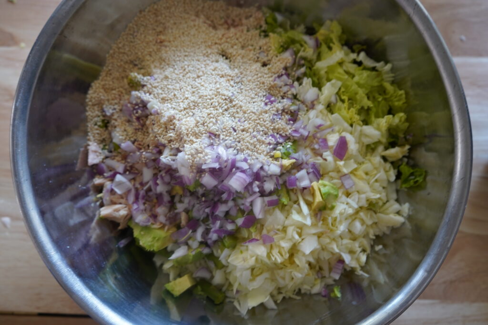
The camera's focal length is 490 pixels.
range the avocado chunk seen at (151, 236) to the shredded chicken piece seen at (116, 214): 27 millimeters
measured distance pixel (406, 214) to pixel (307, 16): 150 millimeters
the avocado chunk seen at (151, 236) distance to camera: 303 millimeters
